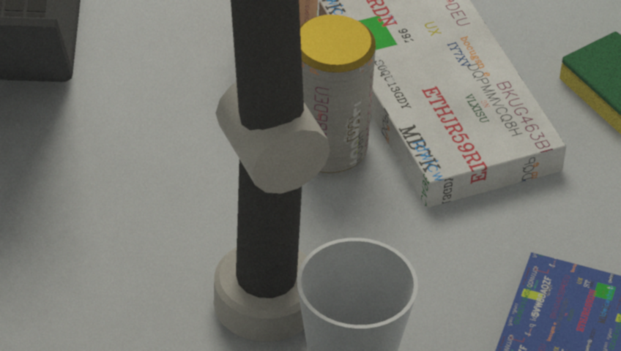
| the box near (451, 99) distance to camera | 2.16 metres |
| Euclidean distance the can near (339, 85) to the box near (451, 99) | 0.14 metres |
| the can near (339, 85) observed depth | 2.06 metres |
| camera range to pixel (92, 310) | 2.03 metres |
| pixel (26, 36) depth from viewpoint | 2.03 metres |
